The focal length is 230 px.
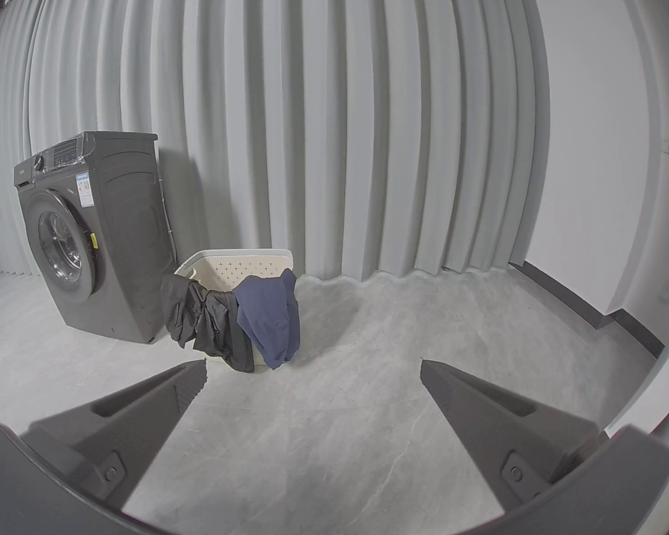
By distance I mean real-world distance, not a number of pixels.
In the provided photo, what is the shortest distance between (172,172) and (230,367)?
0.95 meters

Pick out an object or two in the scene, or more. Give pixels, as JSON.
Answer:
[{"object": "plain white wall", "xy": [591, 131]}]

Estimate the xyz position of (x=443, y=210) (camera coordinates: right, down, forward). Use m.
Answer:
(0.606, -0.300, 1.188)

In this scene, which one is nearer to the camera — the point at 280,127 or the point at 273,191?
the point at 280,127

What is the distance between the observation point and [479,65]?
0.84 meters

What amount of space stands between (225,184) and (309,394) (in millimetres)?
1021

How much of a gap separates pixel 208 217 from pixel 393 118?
1.06 metres

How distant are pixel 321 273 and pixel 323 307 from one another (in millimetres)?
234

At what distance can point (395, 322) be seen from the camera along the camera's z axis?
3.324ft

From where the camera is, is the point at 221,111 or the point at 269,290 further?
the point at 221,111

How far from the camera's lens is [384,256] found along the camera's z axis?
134.1 cm

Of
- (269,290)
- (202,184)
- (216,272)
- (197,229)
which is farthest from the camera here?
(197,229)

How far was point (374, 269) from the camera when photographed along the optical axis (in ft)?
4.45

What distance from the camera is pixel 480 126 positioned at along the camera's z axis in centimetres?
100.2

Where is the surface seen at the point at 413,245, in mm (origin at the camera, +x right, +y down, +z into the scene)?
(456, -122, 1290)

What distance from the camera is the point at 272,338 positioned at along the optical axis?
60.1 centimetres

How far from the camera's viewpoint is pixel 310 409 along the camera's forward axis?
632 millimetres

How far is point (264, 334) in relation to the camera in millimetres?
590
